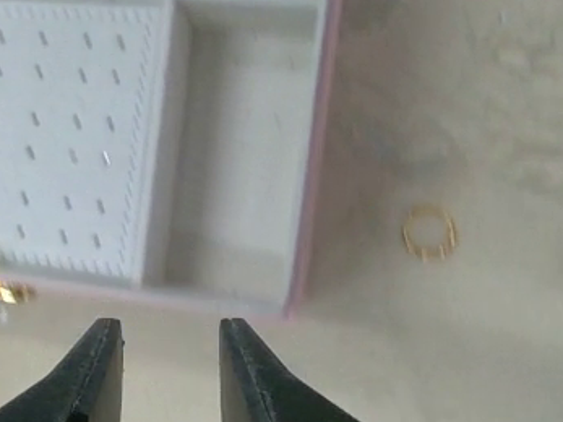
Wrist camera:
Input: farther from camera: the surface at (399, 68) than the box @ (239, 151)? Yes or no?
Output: yes
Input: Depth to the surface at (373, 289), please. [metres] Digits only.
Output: 0.304
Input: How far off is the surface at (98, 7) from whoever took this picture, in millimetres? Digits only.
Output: 241
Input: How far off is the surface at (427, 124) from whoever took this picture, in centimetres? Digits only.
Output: 30.5
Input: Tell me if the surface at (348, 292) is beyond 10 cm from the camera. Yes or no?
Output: yes
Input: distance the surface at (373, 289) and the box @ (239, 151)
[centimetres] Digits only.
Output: 8.6
